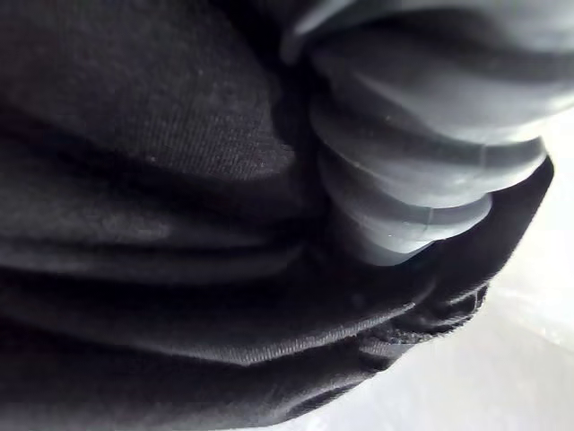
Tell me how far into the scene the spot at pixel (61,179) sits, measured from the camera. Answer in mm.
Somewhere near 51 millimeters.
distance the spot at pixel (397,29) and the spot at pixel (379,303)
Answer in mm.
approx 61 millimeters
distance from the spot at pixel (61,179) to the spot at pixel (423,73) (mm)?
My estimate is 69 millimeters.
Length of the straight line joining the spot at pixel (21,186) and the spot at pixel (258,165) (mm)?
That's roughly 43 millimeters.
Is the spot at pixel (21,186) less than 20 millimeters from the camera?
no
Say the depth of the spot at pixel (258,165). Answer in mm.
Approximately 63 millimeters.
Depth of the spot at pixel (379,303) minus depth of the spot at pixel (423,73) (mm)?
Something like 24 millimeters.
